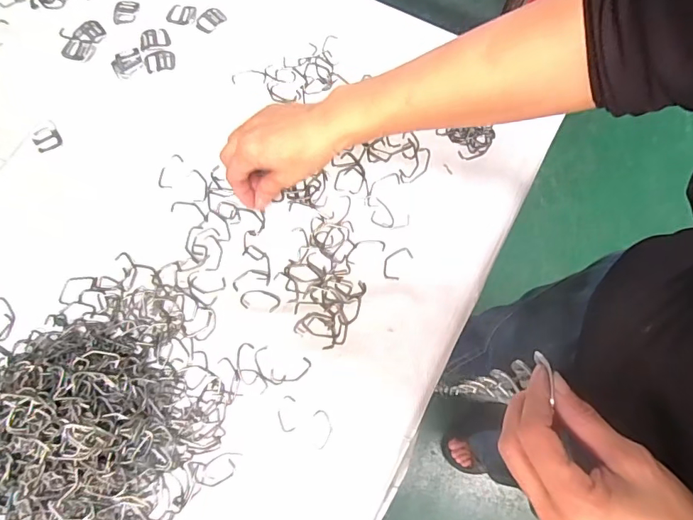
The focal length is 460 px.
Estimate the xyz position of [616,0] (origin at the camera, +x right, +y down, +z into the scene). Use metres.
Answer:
(0.148, -0.142, 0.254)

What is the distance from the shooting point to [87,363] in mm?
386

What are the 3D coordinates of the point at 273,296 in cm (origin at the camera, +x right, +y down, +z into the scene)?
(-6.9, 3.4, 43.6)

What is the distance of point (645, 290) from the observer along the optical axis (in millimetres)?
358

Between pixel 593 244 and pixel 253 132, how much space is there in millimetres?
1108

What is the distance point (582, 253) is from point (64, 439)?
3.961ft

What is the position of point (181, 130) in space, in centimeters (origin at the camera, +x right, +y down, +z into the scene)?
(-17.2, -13.5, 48.1)

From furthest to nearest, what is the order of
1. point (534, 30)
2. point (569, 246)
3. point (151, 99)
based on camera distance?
1. point (569, 246)
2. point (151, 99)
3. point (534, 30)

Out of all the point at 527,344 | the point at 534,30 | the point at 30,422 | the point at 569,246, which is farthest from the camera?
the point at 569,246

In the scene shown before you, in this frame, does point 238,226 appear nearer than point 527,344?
Yes

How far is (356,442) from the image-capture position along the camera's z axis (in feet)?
1.330

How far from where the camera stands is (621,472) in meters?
0.239

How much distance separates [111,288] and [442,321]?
31.4cm

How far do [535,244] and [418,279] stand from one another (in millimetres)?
900

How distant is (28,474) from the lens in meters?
0.369

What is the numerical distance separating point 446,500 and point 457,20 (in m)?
1.428

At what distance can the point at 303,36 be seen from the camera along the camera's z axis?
1.670 feet

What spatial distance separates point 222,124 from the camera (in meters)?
0.482

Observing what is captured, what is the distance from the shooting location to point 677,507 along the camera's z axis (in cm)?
22.7

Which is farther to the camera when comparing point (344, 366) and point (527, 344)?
point (527, 344)

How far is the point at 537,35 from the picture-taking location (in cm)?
28.8

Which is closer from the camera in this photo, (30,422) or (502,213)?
(30,422)

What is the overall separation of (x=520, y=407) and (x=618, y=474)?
5.5cm
